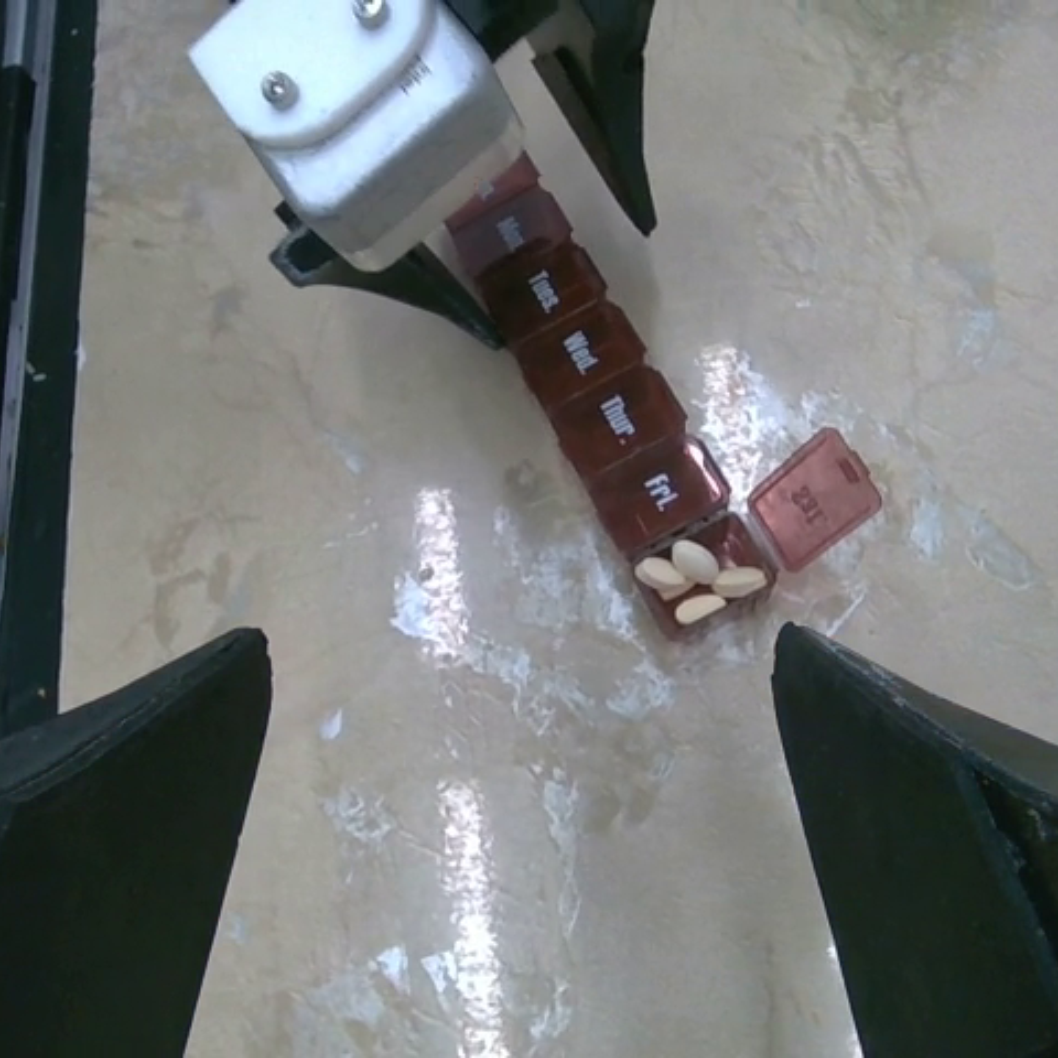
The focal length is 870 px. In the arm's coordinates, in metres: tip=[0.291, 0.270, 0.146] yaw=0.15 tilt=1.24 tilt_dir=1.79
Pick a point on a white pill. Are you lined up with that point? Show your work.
White pill: at (693, 560)
Spot straight below the gripper: (604, 744)
Gap right in the picture ≈ 0.031 m
Gap up in the picture ≈ 0.051 m
Picture right, in the arm's axes = (cos(yaw), sin(yaw)) = (cos(0.15), sin(0.15)) = (0.989, 0.149)
Picture up, in the arm's axes = (-sin(yaw), cos(yaw)) = (-0.149, 0.989)
Move = gap right · picture right + gap up · picture up = 0.031 · (0.989, 0.149) + 0.051 · (-0.149, 0.989) = (0.023, 0.055) m
Target = tip + move = (0.291, 0.270) + (0.023, 0.055) = (0.314, 0.325) m
Distance to move = √(0.023² + 0.055²) = 0.060 m
Lined up (within 0.02 m)? 0.060 ≥ 0.02, so no
